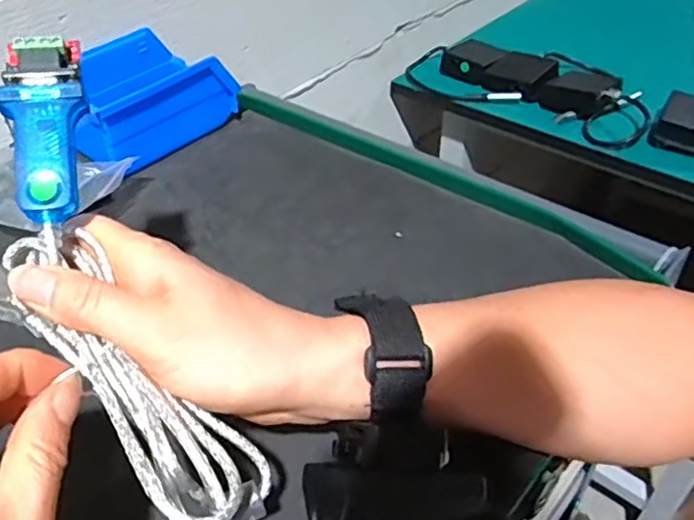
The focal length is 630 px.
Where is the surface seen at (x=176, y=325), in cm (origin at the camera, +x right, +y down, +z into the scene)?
(-6.3, 2.4, 23.0)

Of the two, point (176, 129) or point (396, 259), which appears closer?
point (396, 259)

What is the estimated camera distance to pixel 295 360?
0.242 metres

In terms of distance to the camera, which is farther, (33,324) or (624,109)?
(624,109)

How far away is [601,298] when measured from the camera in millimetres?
295

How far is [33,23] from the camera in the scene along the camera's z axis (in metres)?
0.490

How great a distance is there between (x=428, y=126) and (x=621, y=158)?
0.951 ft

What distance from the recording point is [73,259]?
10.13 inches

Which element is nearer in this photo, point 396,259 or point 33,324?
point 33,324

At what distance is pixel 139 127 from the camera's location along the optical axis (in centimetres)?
49.7

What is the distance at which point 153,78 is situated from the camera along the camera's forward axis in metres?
0.589

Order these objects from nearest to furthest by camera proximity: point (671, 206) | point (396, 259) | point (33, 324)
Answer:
point (33, 324)
point (396, 259)
point (671, 206)

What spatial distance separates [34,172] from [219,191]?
255mm

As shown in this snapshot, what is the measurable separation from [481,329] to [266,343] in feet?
0.312

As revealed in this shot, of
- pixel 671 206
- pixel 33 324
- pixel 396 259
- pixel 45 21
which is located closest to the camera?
pixel 33 324

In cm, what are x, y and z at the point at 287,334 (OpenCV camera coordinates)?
(-2.4, 2.9, 24.5)

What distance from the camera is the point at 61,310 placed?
0.744ft

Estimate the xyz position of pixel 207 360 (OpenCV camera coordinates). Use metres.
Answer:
(-0.052, 0.037, 0.232)

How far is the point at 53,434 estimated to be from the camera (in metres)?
0.204

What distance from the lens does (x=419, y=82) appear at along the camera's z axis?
2.873ft

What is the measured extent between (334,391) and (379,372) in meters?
0.019

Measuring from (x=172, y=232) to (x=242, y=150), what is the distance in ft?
0.382

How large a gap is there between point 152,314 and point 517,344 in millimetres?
152
